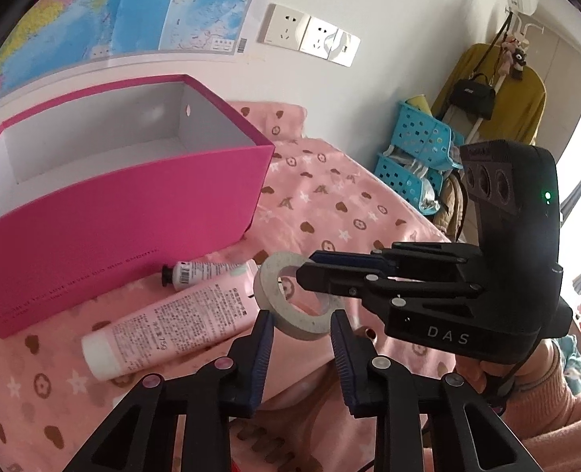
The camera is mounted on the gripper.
depth to the surface at (352, 343) (centimetres) ... 8.5
viewer distance to the surface at (388, 173) (centimetres) ... 82.9
the surface at (216, 235) range from camera (centimetres) ... 20.5
